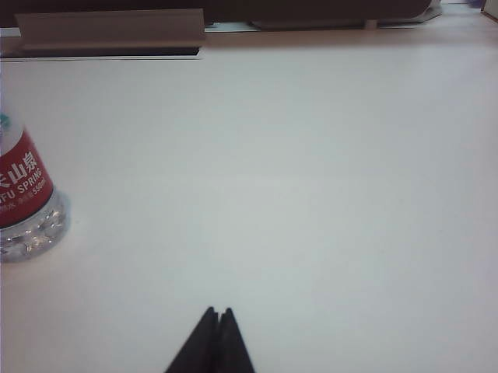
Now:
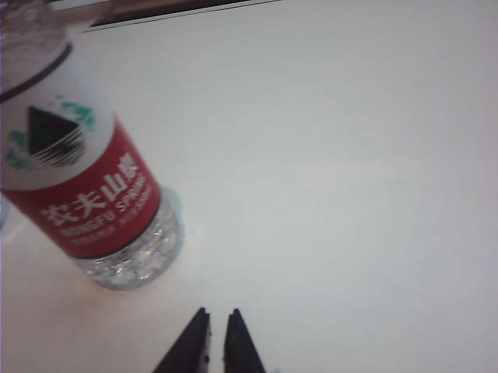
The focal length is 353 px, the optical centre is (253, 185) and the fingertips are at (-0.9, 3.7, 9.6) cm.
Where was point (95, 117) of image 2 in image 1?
[10, 123]
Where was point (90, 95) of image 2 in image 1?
[9, 108]
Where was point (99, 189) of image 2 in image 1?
[6, 173]
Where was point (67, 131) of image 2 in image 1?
out of view
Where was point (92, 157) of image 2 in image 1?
[5, 149]
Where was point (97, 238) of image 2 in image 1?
out of view
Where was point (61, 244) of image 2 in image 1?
out of view
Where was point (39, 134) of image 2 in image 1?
out of view
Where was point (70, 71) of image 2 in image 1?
out of view
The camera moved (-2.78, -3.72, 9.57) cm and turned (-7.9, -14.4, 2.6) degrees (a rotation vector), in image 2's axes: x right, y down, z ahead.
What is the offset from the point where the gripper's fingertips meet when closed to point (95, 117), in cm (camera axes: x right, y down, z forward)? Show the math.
Same point in image 1: (10, 123)
Lens distortion: small
Without the rotation = (10, 123) rotated by (7.9, 14.4, -2.6) degrees = (115, 91)
Shift in y = 91 − 117 = -26 px
Pixels from centre = 91 − 185 = -94 px
Depth = (focal length × move down − pixels from centre × move ahead) ÷ shift = (353 × (-3.72) − (-94) × 9.57) ÷ (-26) = (-1313.16 − (-899.58)) ÷ (-26) = -413.58 ÷ (-26) = 15.9 cm
Right of the camera = (x − centre x) × depth ÷ focal length = (95 − 253) × 15.9 ÷ 353 = -7.1 cm
Down from the camera = (y − centre y) × depth ÷ focal length = (117 − 185) × 15.9 ÷ 353 = -3.1 cm
From the fingertips = (right, down, depth) − fingertips = (-7.1, -3.1, 15.9) − (-0.9, 3.7, 9.6) = (-6.2, -6.8, 6.3) cm
If I closed now, would that point be between the fingertips? no
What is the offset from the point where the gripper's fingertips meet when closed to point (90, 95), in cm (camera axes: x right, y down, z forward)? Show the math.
Same point in image 1: (9, 108)
Lens distortion: small
Without the rotation = (9, 108) rotated by (7.9, 14.4, -2.6) degrees = (113, 77)
Shift in x = 113 − 90 = 23 px
Pixels from centre = 113 − 253 = -140 px
Depth = (focal length × move right − pixels from centre × move ahead) ÷ shift = (353 × (-2.78) − (-140) × 9.57) ÷ 23 = (-981.34 − (-1339.8)) ÷ 23 = 358.46 ÷ 23 = 15.6 cm
Right of the camera = (x − centre x) × depth ÷ focal length = (90 − 253) × 15.6 ÷ 353 = -7.2 cm
Down from the camera = (y − centre y) × depth ÷ focal length = (95 − 185) × 15.6 ÷ 353 = -4.0 cm
From the fingertips = (right, down, depth) − fingertips = (-7.2, -4.0, 15.6) − (-0.9, 3.7, 9.6) = (-6.3, -7.7, 6.0) cm
If I closed now, would that point be between the fingertips? no
